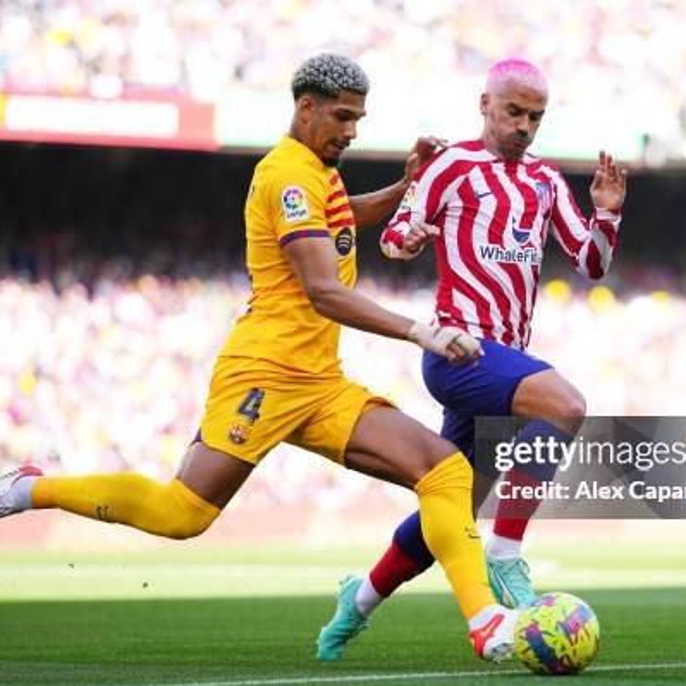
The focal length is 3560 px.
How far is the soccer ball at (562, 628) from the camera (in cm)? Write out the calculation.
Opposite edges: (514, 633), (600, 633)
Physical size ≈ 27.0 cm
Size in the image = 600 − 514 = 86 px
Distance from the camera = focal length × physical size ÷ size in the image = 3560 × 27.0 ÷ 86 = 1117.7 cm
